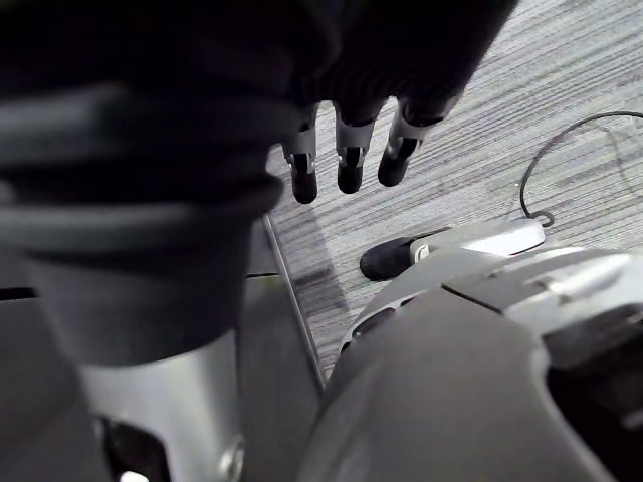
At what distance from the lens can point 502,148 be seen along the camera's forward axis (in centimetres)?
55.2

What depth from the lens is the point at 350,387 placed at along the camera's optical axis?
10.8 centimetres

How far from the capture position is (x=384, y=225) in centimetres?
60.2

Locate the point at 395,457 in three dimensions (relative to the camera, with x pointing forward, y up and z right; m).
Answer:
(0.074, -0.050, 0.020)

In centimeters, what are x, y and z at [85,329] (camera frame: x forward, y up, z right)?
(8.6, -2.2, -6.5)

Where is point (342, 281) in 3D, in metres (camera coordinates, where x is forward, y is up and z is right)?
(0.619, -0.061, 0.059)

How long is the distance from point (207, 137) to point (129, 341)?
6.5 cm

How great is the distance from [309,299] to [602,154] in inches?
23.12

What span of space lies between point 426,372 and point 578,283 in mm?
57

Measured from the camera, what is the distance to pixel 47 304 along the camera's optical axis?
3.28 inches

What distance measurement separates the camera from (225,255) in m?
0.087

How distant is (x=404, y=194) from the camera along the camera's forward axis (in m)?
0.592

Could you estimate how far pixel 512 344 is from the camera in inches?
3.35

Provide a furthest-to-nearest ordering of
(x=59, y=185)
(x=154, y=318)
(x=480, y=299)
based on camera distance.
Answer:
(x=480, y=299)
(x=154, y=318)
(x=59, y=185)

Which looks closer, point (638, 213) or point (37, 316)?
point (37, 316)

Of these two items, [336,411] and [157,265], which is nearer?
[157,265]

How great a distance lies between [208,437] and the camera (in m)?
0.123

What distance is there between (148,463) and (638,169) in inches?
29.90

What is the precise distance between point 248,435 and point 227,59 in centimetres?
22.3

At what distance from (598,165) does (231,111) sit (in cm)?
69.1

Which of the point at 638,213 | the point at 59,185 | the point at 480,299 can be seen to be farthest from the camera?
the point at 638,213

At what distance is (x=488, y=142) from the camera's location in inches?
21.96
